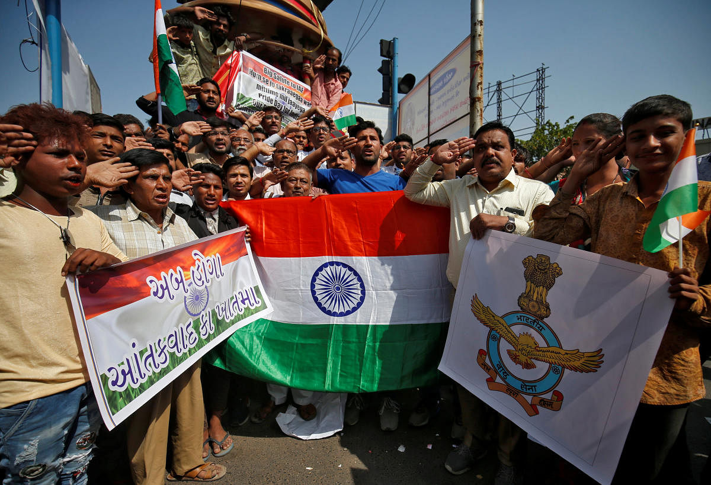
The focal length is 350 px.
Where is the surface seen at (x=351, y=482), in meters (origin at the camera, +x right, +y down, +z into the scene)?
(-0.03, 1.66, 2.41)

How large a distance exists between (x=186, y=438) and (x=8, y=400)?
117cm

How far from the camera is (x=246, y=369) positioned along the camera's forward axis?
9.46 ft

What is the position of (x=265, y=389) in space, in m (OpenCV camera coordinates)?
(-0.86, 1.41, 3.36)

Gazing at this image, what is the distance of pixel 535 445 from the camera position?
275 cm

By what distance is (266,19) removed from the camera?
8602 mm

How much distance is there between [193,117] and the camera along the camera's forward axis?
5078mm

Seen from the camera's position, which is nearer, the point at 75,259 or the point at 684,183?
the point at 684,183

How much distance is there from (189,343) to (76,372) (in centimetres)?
69

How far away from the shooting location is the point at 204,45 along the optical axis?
718cm

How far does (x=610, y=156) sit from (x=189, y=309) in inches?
105

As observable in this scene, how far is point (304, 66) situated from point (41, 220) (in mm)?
9111

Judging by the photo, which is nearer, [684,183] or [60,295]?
[684,183]

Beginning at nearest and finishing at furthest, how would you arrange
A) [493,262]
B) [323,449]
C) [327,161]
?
[493,262] < [323,449] < [327,161]

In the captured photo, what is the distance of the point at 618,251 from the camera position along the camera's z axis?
5.71ft

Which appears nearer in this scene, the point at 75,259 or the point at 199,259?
the point at 75,259

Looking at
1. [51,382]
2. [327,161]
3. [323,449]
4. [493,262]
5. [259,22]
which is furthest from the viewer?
[259,22]

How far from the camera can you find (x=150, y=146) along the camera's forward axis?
3252 millimetres

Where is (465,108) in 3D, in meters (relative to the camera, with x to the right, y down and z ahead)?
(1.68, -2.05, 5.37)

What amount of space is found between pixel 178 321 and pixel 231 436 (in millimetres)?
1297

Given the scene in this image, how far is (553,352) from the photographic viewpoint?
1870 millimetres

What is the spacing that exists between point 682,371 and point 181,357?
2695 mm

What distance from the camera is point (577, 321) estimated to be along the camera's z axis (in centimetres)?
179
